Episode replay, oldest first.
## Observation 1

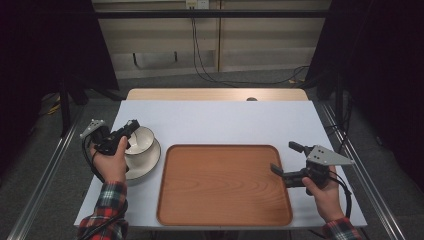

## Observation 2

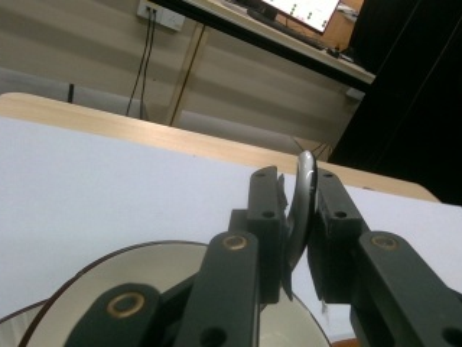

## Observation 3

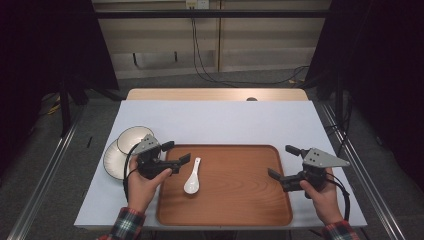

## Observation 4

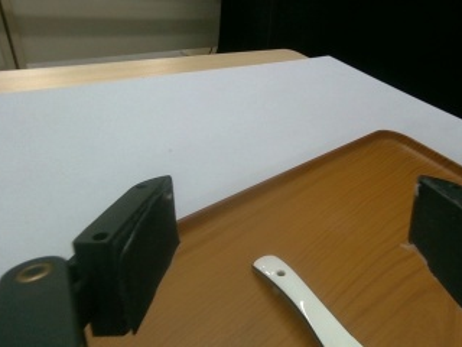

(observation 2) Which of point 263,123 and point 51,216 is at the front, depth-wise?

Point 51,216, it seems.

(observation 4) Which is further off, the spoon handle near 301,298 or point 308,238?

Point 308,238 sits farther back.

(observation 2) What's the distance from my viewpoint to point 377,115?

Roughly 53.4 in.

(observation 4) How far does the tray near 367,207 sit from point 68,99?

The distance is about 11.9 in.

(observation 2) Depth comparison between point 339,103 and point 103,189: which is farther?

It's point 339,103.

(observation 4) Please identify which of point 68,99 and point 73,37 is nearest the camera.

point 68,99

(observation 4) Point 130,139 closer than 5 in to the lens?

No.

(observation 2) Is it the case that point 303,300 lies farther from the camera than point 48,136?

No.

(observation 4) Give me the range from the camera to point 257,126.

The depth is 13.5 in.

